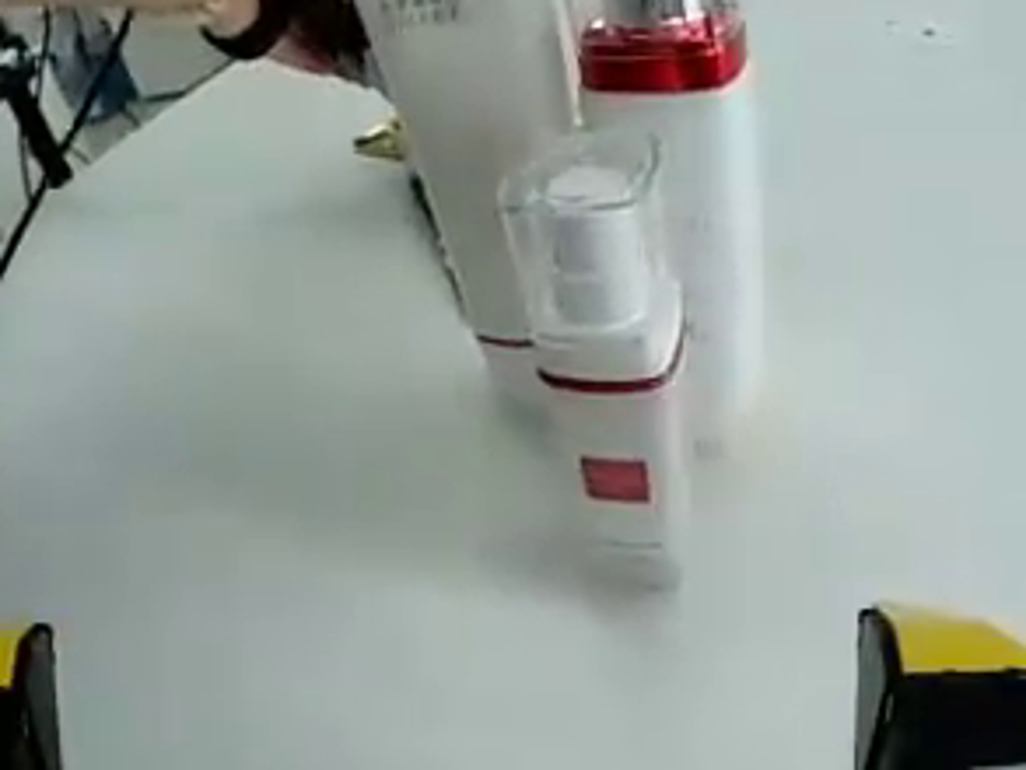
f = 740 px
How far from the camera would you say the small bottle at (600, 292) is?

13.0 centimetres.

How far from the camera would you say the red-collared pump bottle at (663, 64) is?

15.2 centimetres.

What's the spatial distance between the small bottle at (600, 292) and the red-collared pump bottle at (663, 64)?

Roughly 5.8 centimetres in a straight line.

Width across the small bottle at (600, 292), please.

2.8 centimetres, roughly.

